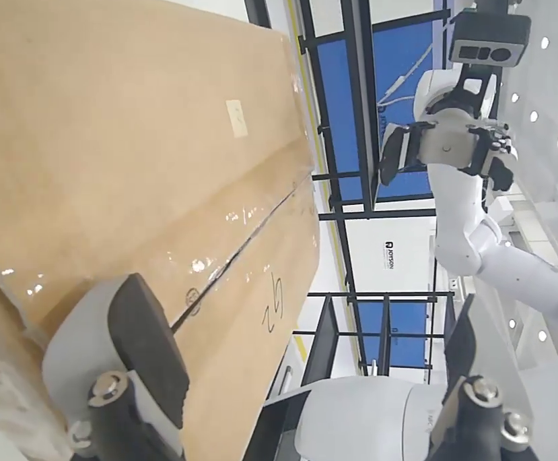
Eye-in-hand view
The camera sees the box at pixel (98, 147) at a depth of 4.5 inches.
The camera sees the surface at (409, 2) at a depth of 97.8 inches.
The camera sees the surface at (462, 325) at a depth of 4.0 inches.
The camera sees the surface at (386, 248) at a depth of 138.4 inches.
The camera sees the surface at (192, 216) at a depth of 6.3 inches.
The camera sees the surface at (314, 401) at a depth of 22.0 inches.
